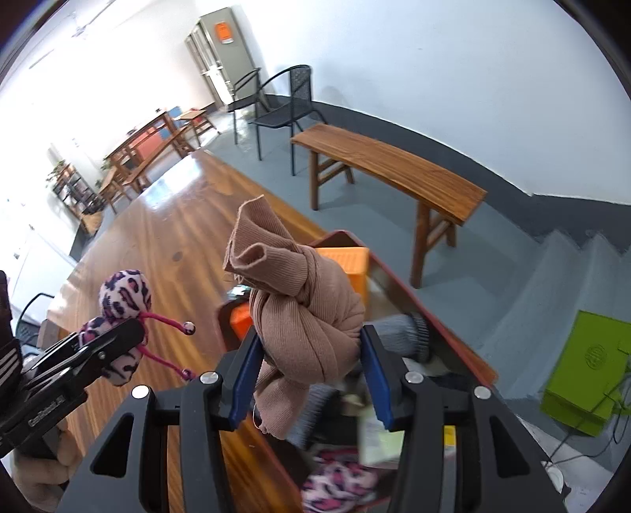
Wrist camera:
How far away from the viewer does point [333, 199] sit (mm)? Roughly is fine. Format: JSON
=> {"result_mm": 1484}
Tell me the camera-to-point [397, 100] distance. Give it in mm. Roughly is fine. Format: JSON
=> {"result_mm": 1229}
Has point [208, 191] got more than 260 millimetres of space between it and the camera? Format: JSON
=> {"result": true}
